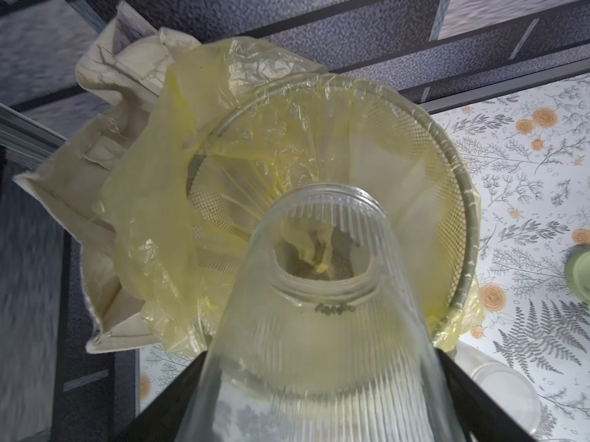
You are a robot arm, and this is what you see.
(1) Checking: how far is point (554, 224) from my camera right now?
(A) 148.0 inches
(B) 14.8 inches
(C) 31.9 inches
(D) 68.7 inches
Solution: (B) 14.8 inches
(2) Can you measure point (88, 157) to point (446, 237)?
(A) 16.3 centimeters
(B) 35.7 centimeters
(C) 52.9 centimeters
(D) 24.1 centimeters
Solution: (B) 35.7 centimeters
